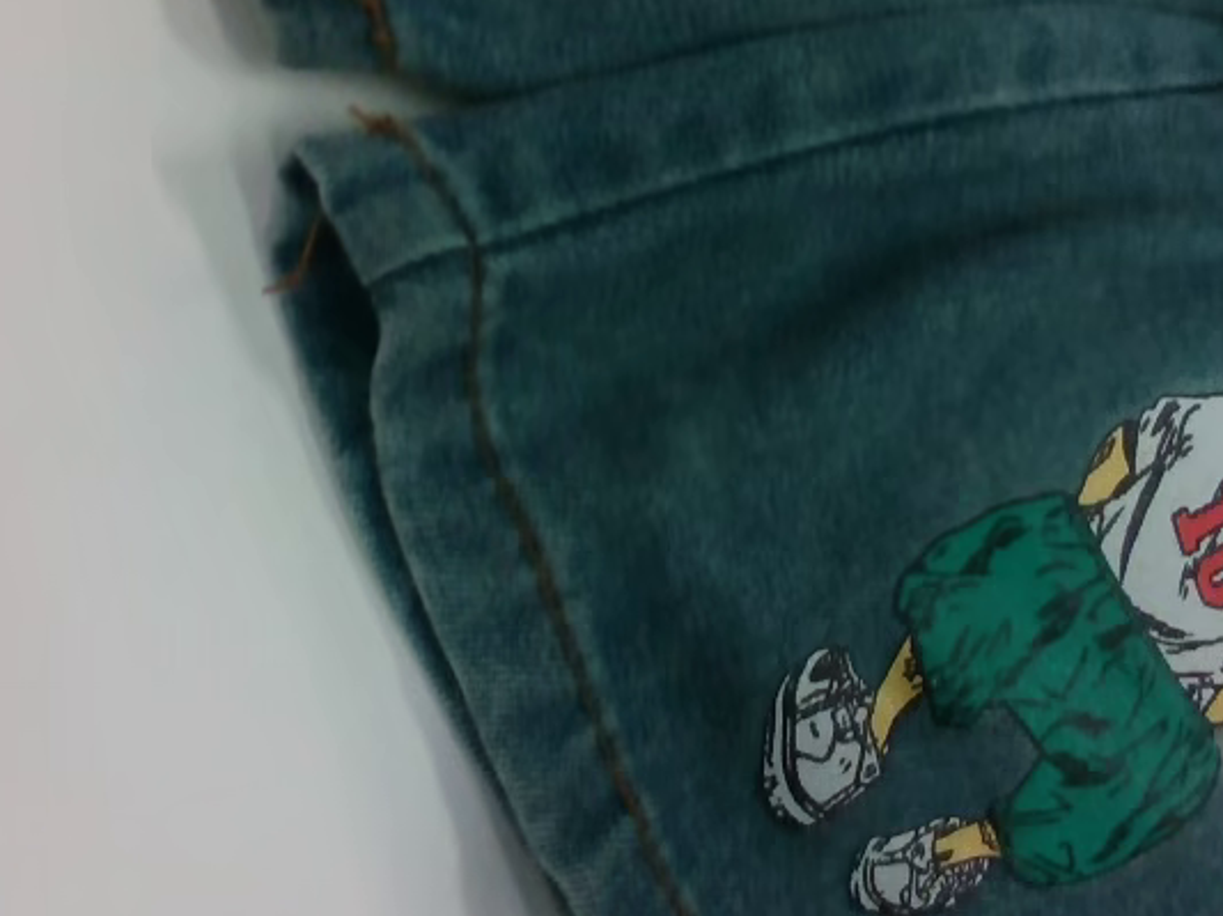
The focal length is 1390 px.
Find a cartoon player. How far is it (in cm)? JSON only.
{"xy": [1097, 650], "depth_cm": 21.4}
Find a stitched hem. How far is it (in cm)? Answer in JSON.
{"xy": [480, 467], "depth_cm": 17.8}
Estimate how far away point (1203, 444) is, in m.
0.248
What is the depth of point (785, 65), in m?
0.199
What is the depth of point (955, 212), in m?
0.215
